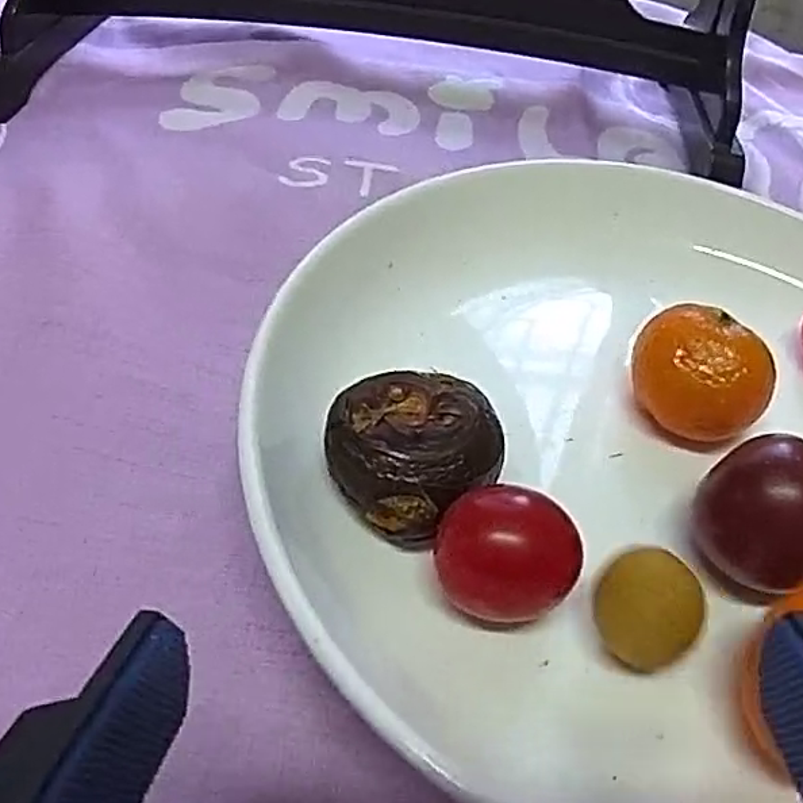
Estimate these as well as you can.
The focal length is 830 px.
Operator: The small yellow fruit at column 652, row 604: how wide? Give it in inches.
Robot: Just about 1.0 inches.
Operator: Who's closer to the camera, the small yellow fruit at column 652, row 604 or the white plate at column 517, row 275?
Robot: The closer one is the small yellow fruit.
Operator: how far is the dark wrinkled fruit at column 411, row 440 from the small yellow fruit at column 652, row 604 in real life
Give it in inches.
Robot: Straight line: 2.6 inches.
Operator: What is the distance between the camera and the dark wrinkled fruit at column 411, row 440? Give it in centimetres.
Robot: It's 19.3 centimetres away.
